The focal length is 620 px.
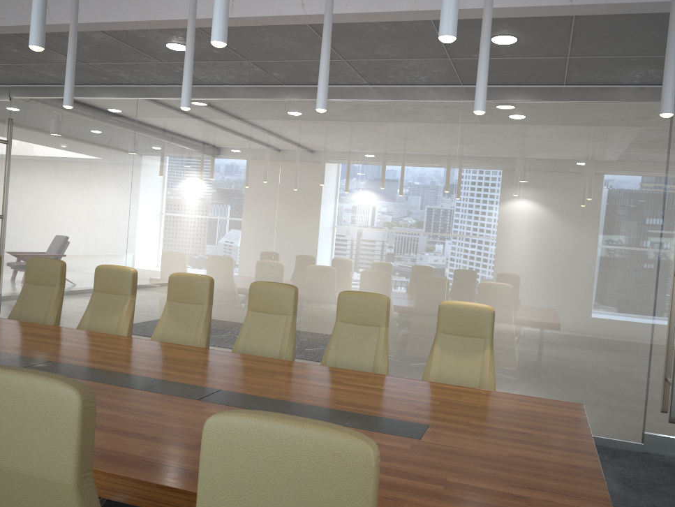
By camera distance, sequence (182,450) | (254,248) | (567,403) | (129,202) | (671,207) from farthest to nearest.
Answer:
(129,202), (254,248), (671,207), (567,403), (182,450)

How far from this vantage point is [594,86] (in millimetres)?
6026

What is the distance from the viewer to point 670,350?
19.3ft

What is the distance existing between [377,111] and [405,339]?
8.16 ft

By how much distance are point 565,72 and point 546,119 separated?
633mm

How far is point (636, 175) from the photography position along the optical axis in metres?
5.94

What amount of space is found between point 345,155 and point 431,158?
966 mm

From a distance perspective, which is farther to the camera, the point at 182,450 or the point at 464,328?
the point at 464,328

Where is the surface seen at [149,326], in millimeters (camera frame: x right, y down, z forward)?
(-2326, 900, 7659)

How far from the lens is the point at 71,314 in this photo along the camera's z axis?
8.02 meters

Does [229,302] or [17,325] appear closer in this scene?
[17,325]

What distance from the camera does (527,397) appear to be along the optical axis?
401 cm

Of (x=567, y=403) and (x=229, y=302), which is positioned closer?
(x=567, y=403)

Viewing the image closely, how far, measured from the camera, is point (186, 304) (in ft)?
17.9

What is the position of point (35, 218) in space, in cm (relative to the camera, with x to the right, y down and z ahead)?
(-398, -47, 820)

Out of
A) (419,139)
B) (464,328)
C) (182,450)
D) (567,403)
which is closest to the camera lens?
(182,450)

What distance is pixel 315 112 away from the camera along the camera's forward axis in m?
6.97

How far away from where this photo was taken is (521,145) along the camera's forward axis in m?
6.27

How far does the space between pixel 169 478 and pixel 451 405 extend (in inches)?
73.9

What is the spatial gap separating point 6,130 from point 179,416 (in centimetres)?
691

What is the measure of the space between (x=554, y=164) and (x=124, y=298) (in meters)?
4.34

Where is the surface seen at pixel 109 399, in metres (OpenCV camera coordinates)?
(-1.19, 0.76, 3.24)

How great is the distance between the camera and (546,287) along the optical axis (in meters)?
6.20
